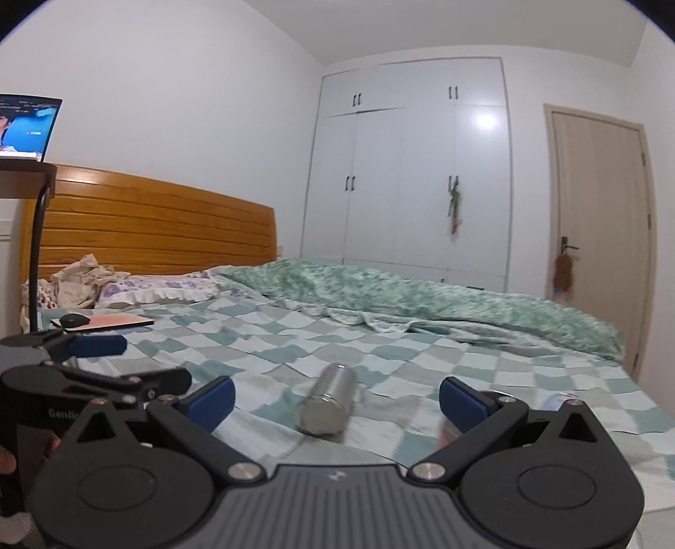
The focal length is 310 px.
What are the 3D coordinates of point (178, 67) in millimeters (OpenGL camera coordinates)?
(-1012, 1492, -1355)

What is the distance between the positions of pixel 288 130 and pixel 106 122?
160.2 centimetres

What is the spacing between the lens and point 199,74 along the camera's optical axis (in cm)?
150.9

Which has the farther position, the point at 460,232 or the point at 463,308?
the point at 460,232

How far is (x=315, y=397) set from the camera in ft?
1.200

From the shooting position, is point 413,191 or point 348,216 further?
point 348,216

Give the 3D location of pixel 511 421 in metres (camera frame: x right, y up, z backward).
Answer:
(0.047, -0.032, -0.073)

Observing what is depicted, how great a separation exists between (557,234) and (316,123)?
2.334 meters

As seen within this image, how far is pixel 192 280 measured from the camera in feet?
4.335

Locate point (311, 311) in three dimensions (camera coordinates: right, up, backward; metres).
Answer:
(-0.103, -0.026, -1.166)

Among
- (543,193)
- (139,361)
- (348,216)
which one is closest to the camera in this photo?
(139,361)

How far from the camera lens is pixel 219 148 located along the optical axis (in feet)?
6.031

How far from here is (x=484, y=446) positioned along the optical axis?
0.064 m

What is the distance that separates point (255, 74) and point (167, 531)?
2.705 m

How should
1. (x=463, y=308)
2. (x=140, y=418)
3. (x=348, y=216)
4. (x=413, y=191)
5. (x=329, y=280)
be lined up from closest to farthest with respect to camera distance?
(x=140, y=418)
(x=463, y=308)
(x=329, y=280)
(x=413, y=191)
(x=348, y=216)

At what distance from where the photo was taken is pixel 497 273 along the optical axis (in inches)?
79.76

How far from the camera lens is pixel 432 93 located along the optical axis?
6.947 ft

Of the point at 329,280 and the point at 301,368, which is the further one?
the point at 329,280

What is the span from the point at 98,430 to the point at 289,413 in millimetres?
374

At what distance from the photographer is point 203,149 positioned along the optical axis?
5.670ft

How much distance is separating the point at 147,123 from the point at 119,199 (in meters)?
0.515

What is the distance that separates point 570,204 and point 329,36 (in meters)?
2.500

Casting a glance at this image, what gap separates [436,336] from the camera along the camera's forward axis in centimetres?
96.0
